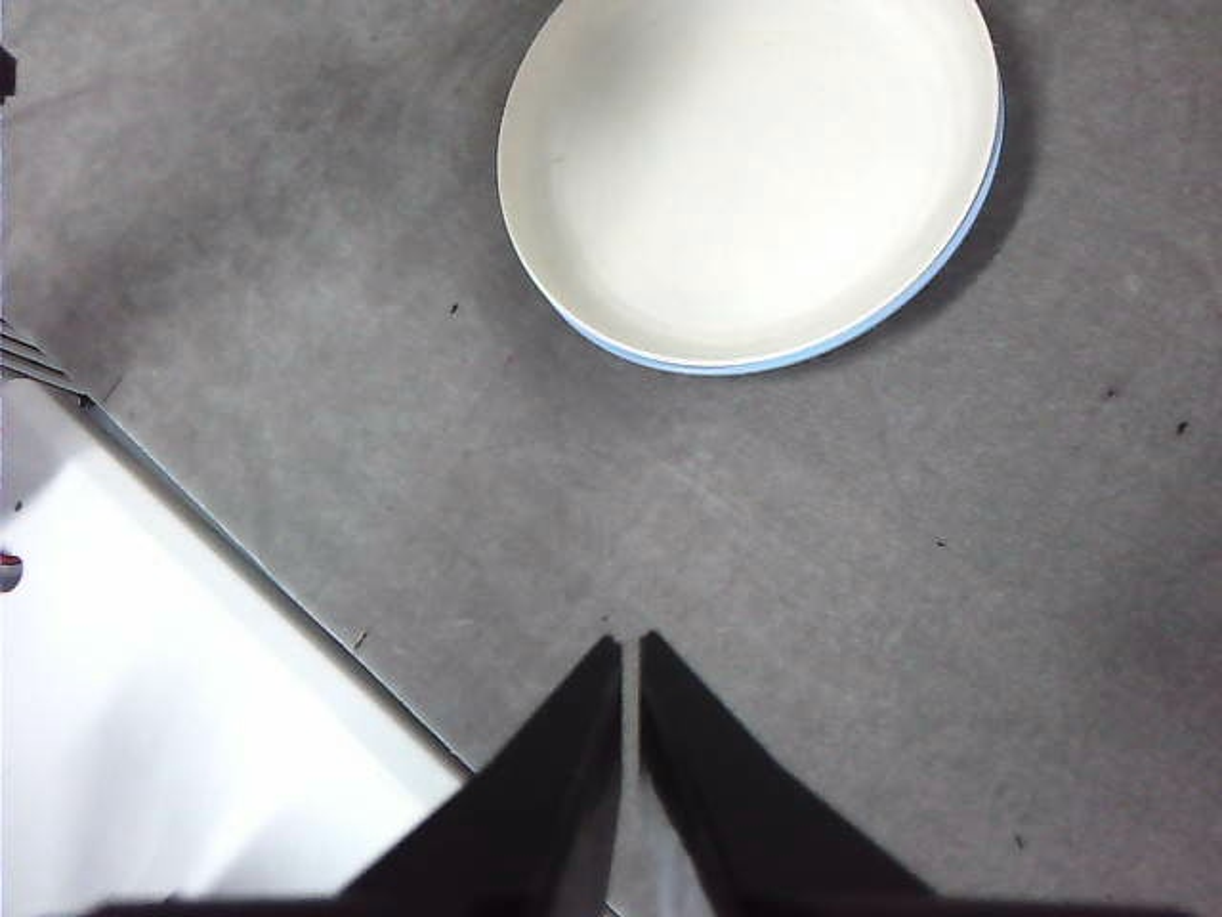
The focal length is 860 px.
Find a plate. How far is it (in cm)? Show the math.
Position in the image: (749, 172)
Edge pixels: (499, 188), (990, 188)
Apparent size = 990 − 499 = 491 px
True size ≈ 20.1 cm
Depth = focal length × true size / apparent size = 860 × 20.1 / 491 = 35.2 cm
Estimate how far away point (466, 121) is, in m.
0.439
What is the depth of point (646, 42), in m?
0.404
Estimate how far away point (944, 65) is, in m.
0.338
